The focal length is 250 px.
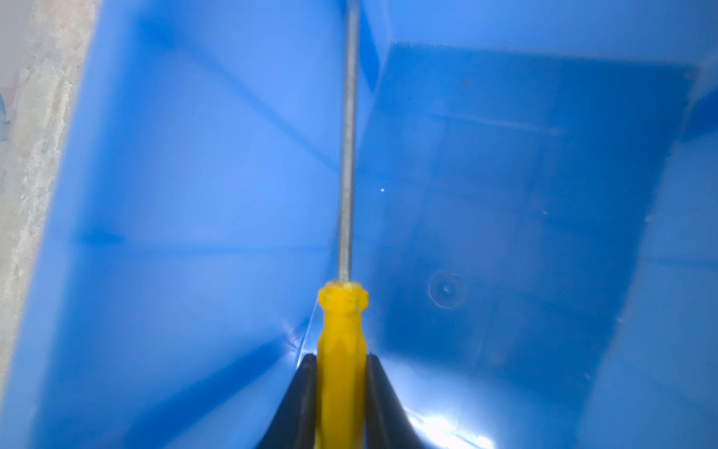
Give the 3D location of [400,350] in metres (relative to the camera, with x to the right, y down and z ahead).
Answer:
(0.030, 0.064, 0.136)

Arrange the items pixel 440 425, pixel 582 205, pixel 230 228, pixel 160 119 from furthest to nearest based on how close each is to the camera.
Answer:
pixel 440 425 → pixel 582 205 → pixel 230 228 → pixel 160 119

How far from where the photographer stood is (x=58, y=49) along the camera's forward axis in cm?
25.5

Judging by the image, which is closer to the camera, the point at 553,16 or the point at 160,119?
the point at 160,119

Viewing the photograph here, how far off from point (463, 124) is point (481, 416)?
0.135 metres

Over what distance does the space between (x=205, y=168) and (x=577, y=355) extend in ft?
0.515

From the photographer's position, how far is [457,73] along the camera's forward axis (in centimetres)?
12.6

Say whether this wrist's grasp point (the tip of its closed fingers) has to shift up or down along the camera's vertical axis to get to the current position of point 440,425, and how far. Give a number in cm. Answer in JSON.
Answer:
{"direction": "down", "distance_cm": 4.6}

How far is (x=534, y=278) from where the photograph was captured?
0.373 ft

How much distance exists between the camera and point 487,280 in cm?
12.1

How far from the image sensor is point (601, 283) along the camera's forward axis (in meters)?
0.104

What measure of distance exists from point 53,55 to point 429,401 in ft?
1.446

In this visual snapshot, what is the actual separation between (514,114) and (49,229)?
6.38 inches

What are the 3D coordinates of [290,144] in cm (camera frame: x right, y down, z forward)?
(-1.9, -2.6, 9.0)

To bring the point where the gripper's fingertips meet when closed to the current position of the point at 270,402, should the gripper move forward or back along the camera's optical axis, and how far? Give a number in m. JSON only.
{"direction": "forward", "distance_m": 0.030}

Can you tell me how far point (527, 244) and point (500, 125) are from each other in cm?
5.4

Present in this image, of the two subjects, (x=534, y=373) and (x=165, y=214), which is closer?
(x=165, y=214)

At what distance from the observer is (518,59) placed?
0.118m

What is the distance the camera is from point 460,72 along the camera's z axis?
12.6 centimetres

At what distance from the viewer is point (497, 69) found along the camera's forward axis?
0.121m

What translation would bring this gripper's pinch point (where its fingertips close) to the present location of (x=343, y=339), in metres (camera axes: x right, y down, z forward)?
(0.001, -0.015, -0.013)

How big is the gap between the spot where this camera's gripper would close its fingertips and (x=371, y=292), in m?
0.051

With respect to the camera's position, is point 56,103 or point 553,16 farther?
point 56,103

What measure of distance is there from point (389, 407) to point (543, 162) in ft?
0.382

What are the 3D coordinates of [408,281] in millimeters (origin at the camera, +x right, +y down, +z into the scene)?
(34, 29, 134)

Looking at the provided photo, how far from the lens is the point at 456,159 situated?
0.126 meters

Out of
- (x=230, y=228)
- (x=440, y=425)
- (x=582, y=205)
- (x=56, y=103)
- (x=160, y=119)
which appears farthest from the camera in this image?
(x=56, y=103)
